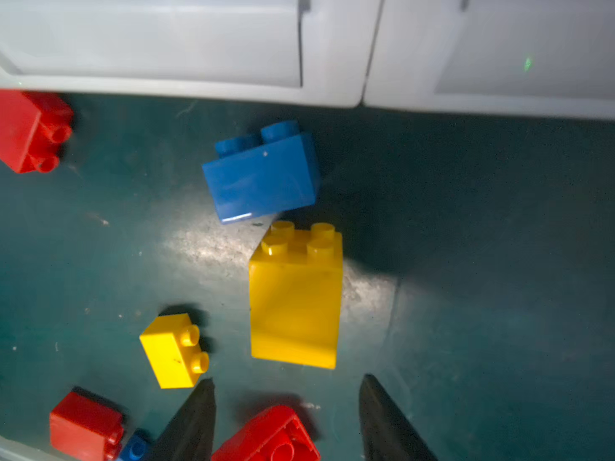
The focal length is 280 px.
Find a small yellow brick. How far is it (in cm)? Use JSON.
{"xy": [172, 350], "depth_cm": 13.8}
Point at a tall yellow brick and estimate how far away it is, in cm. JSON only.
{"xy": [295, 305], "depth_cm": 9.7}
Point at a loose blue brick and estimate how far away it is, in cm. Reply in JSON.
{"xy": [263, 181], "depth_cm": 8.7}
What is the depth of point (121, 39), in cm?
7.3
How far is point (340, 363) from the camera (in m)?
0.142
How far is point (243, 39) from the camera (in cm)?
6.8
